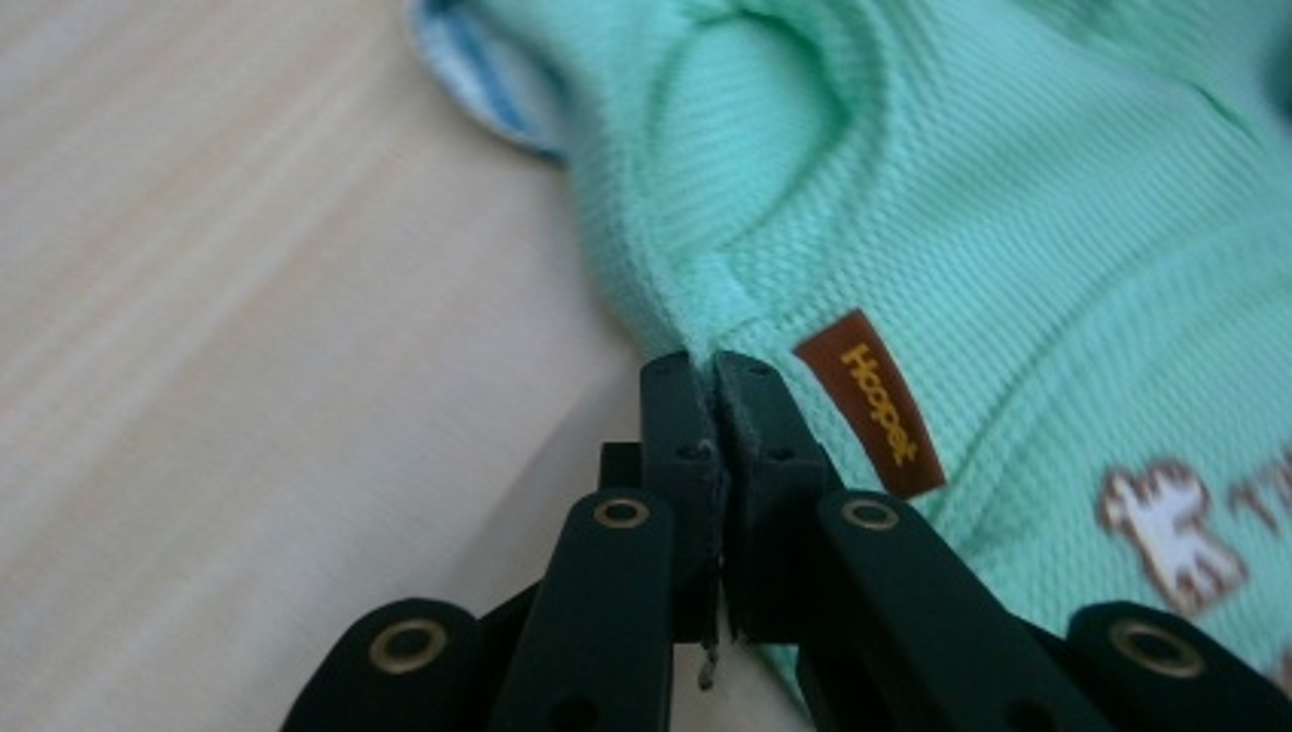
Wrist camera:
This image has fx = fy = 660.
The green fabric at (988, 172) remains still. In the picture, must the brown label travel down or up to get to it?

Up

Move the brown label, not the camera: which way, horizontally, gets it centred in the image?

Left

